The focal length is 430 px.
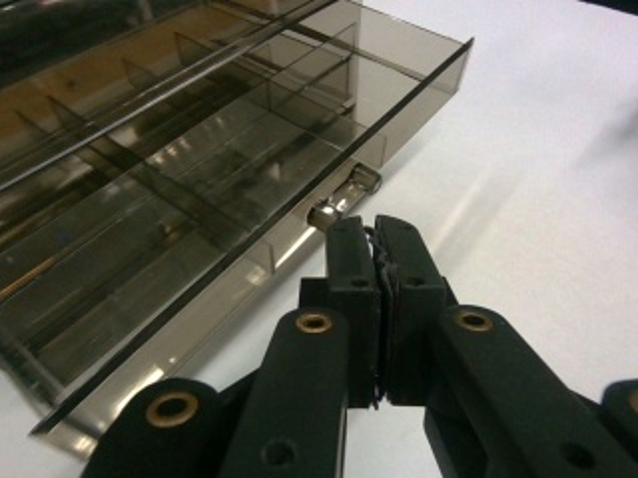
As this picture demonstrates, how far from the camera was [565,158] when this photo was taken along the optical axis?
300 mm

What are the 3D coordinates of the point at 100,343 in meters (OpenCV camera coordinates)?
(-0.104, 0.050, 0.207)

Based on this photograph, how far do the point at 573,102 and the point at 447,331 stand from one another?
1.142 ft

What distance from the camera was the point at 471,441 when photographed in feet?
0.21

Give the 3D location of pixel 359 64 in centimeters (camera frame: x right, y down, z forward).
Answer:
(2.4, -10.3, 25.4)

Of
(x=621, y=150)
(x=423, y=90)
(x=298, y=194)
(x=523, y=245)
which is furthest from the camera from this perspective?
(x=621, y=150)

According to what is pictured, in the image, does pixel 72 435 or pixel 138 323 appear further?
pixel 138 323

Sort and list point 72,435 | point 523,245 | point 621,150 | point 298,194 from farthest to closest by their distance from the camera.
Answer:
point 621,150, point 523,245, point 298,194, point 72,435

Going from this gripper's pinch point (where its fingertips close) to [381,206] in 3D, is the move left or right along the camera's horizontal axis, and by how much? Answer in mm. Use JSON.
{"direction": "right", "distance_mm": 28}

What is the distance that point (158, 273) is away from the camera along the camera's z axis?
0.21m

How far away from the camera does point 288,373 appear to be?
62 millimetres

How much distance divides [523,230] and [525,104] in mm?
135

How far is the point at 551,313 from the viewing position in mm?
225

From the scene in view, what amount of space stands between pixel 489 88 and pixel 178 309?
0.33 metres

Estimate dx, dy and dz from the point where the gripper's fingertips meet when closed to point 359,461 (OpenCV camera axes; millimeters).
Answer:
(6, 87, 69)

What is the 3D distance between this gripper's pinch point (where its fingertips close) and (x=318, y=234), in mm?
147

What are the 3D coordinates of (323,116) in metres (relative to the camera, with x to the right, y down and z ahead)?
(0.003, -0.072, 0.255)

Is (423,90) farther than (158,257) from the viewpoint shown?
No

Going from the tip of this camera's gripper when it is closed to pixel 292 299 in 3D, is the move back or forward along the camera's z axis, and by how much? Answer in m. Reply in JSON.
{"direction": "forward", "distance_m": 0.119}

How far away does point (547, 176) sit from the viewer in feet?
0.95

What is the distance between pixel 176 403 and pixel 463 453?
4.4cm

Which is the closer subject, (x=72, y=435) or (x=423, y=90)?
(x=72, y=435)

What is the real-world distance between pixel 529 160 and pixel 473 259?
0.10m

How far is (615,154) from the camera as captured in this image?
302 mm

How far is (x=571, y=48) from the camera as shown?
392 mm

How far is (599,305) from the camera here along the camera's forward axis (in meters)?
0.23

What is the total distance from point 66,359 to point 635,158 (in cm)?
36.9
